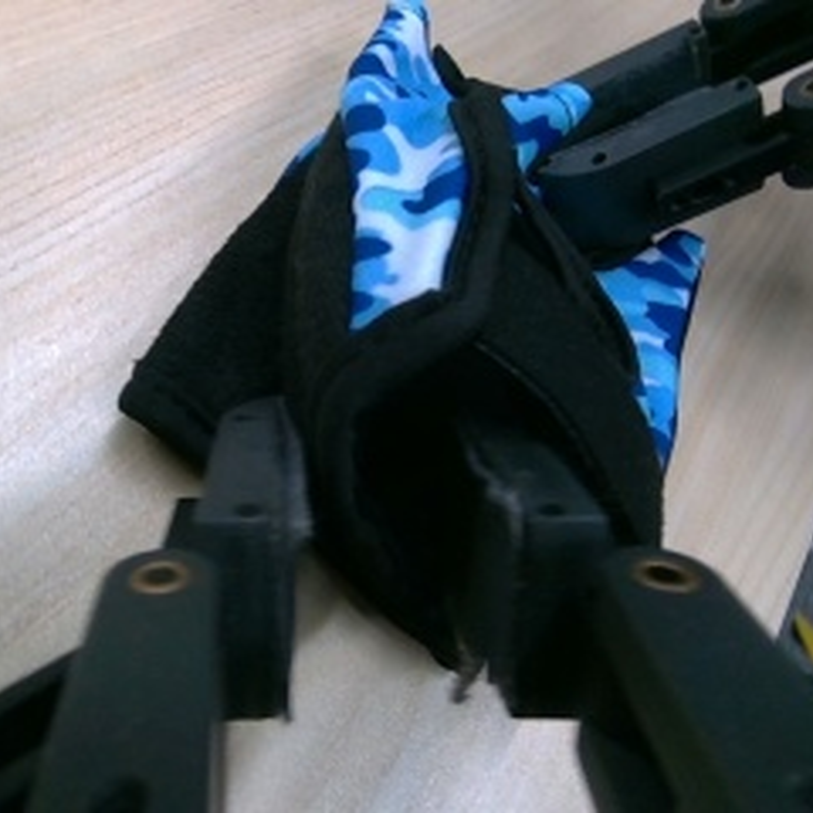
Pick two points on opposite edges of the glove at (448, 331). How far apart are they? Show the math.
Actual size ≈ 6.6 cm
Edge pixels: (266, 204), (663, 481)
Size in pixels = √((663 - 266)² + (481 - 204)²) = 484 px
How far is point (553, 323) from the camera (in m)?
0.087
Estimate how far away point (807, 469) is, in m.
0.170
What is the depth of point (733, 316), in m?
0.187
